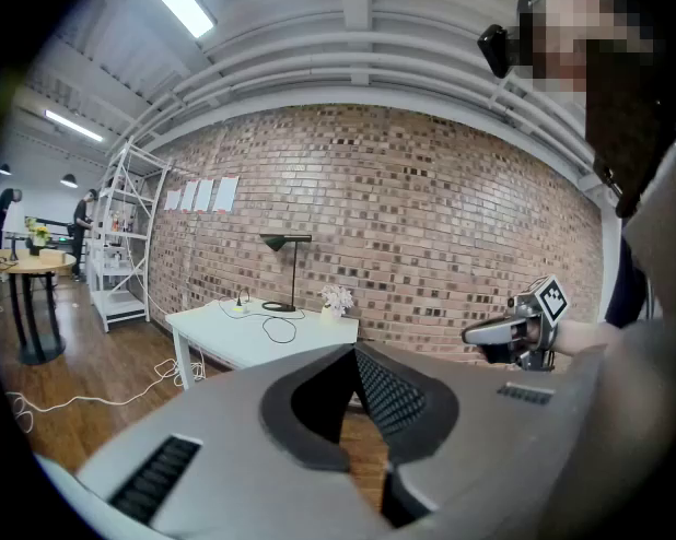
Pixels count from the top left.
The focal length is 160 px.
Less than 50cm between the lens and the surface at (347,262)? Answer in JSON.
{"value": false}

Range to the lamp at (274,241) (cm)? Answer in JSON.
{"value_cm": 92.8}

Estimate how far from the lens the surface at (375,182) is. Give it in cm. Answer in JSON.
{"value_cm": 95.9}

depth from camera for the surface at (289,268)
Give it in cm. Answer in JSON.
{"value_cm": 105.6}

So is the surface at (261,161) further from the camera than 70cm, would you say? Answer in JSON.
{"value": true}

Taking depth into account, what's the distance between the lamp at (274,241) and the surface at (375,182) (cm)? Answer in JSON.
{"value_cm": 73.1}

